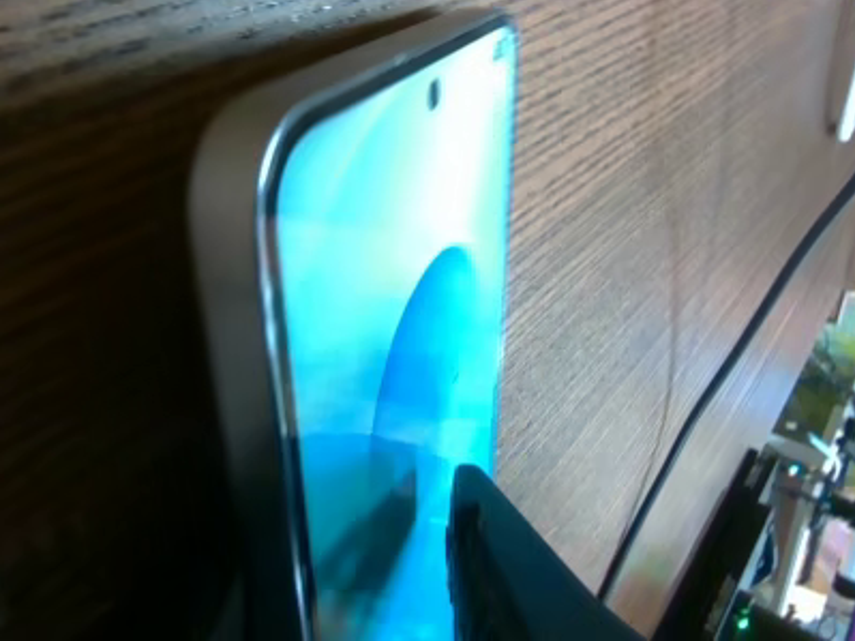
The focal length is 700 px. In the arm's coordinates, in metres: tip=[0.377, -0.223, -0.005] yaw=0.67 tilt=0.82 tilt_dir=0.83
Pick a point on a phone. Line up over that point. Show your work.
Phone: pixel (352, 166)
Where the gripper would land: (350, 502)
Offset right in the image ~ -0.008 m
Offset up in the image ~ 0.048 m
Image right, in the arm's axes = (cos(yaw), sin(yaw)) = (cos(0.67), sin(0.67)) = (0.784, 0.621)
Image up, in the arm's axes = (-sin(yaw), cos(yaw)) = (-0.621, 0.784)
Move = offset right * image right + offset up * image up = -0.008 * (0.784, 0.621) + 0.048 * (-0.621, 0.784) = (-0.036, 0.033) m
Target = tip + move = (0.377, -0.223) + (-0.036, 0.033) = (0.341, -0.190) m
Length of the move = sqrt((-0.036)**2 + 0.033**2) = 0.049 m
Lined up before moving (within 0.02 m)? 0.049 >= 0.02, so no
